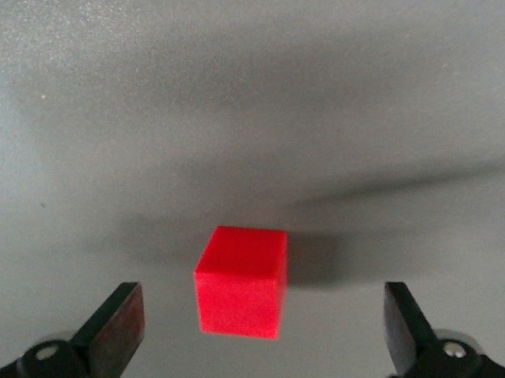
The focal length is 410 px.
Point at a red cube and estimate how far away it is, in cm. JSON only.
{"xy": [242, 280], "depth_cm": 17.2}
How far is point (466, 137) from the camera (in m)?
0.17
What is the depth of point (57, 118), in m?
0.19
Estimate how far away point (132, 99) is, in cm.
18.2
